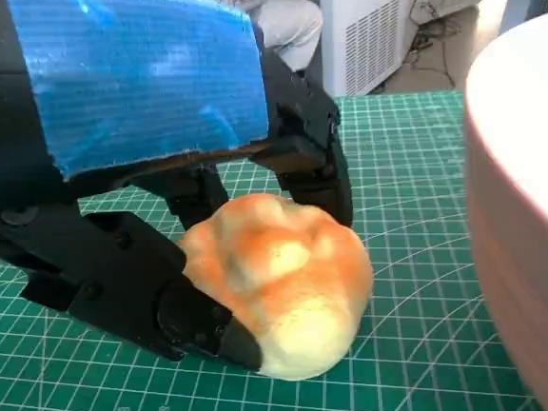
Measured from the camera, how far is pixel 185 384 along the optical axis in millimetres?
140

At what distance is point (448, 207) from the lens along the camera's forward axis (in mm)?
199

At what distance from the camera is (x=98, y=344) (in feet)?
0.52

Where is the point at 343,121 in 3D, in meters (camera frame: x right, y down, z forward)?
(0.053, -0.063, 0.284)

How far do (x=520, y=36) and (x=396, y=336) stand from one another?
0.362 feet

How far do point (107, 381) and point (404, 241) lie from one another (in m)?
0.15

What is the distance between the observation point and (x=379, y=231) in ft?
0.63

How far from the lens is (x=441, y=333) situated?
144 millimetres

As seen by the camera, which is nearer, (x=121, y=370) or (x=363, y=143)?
(x=121, y=370)

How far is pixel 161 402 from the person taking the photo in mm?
135

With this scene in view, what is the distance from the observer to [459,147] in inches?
9.44

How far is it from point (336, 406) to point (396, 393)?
0.84 inches

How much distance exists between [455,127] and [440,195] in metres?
0.08

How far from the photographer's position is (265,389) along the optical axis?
0.14 m

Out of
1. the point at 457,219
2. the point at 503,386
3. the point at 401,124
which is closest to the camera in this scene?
the point at 503,386

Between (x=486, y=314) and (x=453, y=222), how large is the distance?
55 millimetres

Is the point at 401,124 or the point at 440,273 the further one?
the point at 401,124

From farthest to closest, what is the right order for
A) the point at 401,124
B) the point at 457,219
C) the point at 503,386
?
1. the point at 401,124
2. the point at 457,219
3. the point at 503,386

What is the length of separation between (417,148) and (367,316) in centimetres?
13.4

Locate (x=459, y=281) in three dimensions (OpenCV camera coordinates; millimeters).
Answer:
(80, 33, 162)

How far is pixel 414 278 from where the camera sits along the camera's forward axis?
6.54 inches

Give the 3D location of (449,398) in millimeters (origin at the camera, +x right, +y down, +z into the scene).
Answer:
(59, 65, 125)

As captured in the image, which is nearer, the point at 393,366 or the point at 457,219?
the point at 393,366
